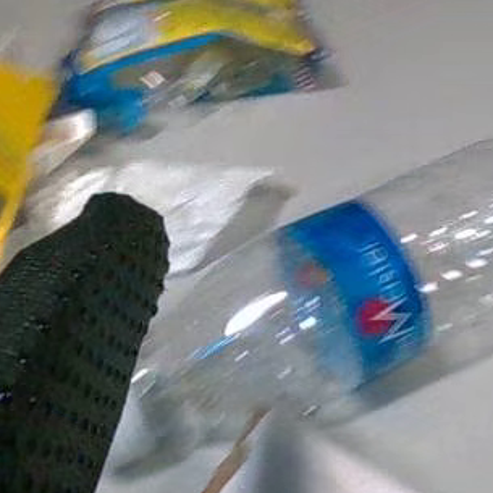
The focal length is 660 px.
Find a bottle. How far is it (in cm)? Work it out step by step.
Location: (438, 262)
Opposite edges: (298, 222), (368, 382)
Size in the image = sqrt((368 - 298)**2 + (382 - 222)**2) = 175 px
True size ~ 4.8 cm
Distance = focal length * true size / size in the image = 660 * 4.8 / 175 = 18.1 cm
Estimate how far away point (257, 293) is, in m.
0.171
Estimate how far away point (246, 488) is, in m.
0.154
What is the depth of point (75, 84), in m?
0.333
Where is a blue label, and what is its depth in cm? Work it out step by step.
Location: (353, 257)
Opposite edges: (317, 214), (396, 364)
Size in the image = sqrt((396 - 317)**2 + (364 - 214)**2) = 170 px
True size ~ 4.7 cm
Distance = focal length * true size / size in the image = 660 * 4.7 / 170 = 18.2 cm
